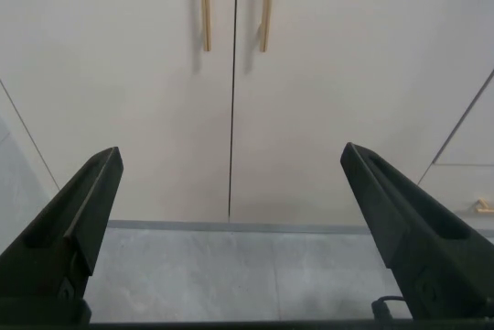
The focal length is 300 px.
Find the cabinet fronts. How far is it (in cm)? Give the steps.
Location: (331, 93)
Opposite edges: (235, 112), (463, 112)
Span in the image = 463 - 235 = 228 px
Actual span ≈ 37.7 cm
Depth = focal length * actual span / span in the image = 300 * 37.7 / 228 = 49.6 cm
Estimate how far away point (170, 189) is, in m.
0.66
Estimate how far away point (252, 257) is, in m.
0.79
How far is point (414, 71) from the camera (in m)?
0.44
